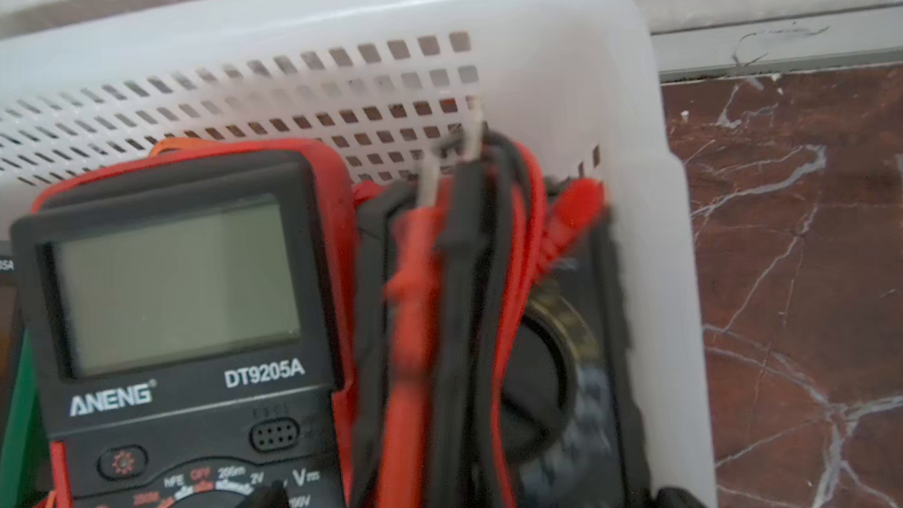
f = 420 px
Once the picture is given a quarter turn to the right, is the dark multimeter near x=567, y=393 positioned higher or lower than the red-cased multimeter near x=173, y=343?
Lower.
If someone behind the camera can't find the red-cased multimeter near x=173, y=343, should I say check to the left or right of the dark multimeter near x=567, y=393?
Left.
